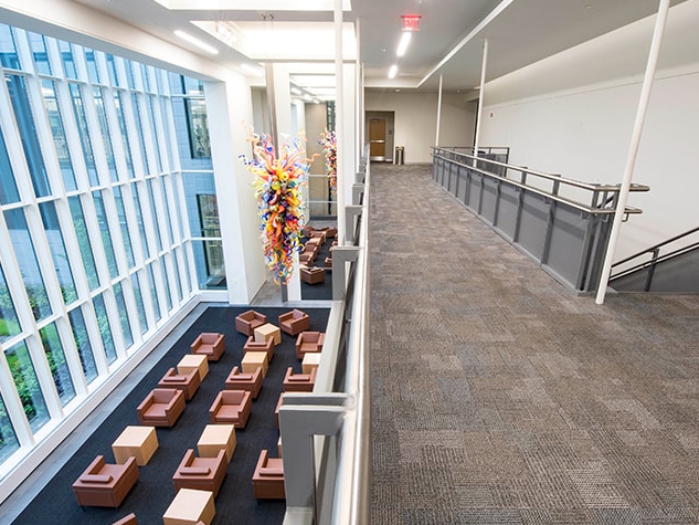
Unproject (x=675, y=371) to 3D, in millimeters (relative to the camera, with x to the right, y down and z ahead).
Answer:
(2086, 704, 2574)

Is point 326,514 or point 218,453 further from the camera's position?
point 218,453

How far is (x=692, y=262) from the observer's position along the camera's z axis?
15.7ft

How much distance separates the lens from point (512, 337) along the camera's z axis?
3073mm

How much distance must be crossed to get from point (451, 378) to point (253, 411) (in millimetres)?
4945

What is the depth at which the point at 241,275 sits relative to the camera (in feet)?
36.2

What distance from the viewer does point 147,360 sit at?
29.4 ft

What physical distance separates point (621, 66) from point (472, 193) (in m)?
3.16

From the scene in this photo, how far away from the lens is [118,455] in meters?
5.56

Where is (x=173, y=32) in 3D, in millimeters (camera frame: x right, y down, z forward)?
(-2672, -3495, 6878)

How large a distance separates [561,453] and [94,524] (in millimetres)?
5181

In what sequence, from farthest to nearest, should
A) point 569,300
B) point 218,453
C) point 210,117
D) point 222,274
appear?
point 222,274, point 210,117, point 218,453, point 569,300

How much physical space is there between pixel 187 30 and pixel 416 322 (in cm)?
599

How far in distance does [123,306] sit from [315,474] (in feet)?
29.7

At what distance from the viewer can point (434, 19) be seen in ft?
24.5

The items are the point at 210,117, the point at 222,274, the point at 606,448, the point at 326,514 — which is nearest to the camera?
the point at 326,514

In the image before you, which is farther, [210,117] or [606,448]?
[210,117]

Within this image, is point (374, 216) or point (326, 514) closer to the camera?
point (326, 514)

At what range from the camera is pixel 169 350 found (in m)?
9.13

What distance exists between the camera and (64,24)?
16.5 ft

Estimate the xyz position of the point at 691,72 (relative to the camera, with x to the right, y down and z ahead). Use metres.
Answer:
(4.54, -2.50, 5.55)

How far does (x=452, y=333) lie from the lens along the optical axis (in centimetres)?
314

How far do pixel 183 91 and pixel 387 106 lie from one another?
1055 centimetres
